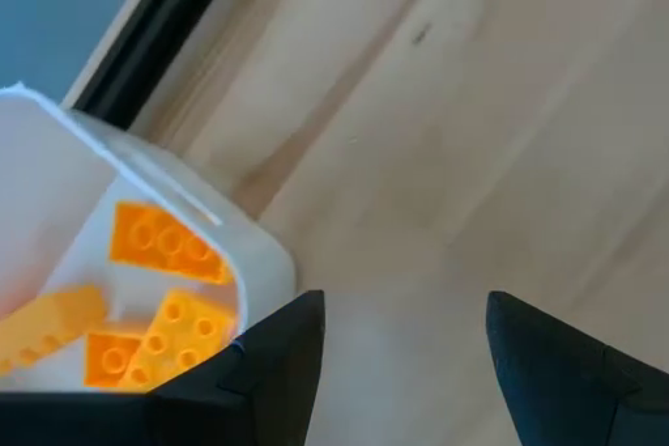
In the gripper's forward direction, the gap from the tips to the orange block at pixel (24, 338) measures 9.0 centimeters.
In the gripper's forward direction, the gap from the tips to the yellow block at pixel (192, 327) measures 7.2 centimeters.
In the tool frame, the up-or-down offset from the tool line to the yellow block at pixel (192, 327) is 4.9 centimeters down.
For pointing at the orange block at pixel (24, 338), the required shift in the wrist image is down.
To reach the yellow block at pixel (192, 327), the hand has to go left.
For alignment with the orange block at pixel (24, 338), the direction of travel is left.
